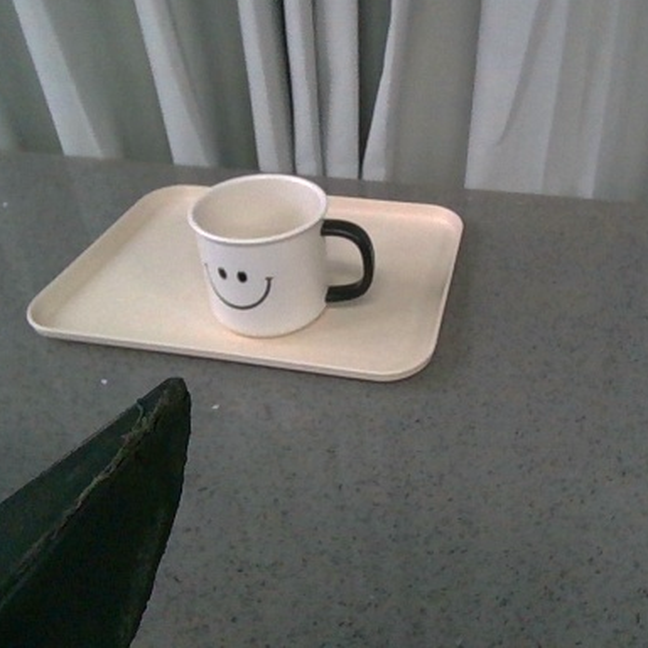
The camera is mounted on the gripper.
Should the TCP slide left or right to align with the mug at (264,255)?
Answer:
Left
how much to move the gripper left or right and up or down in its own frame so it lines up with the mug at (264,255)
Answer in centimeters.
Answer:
Left by 10.5 cm, down by 14.9 cm
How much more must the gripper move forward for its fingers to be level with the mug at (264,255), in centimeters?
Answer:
29.6 cm
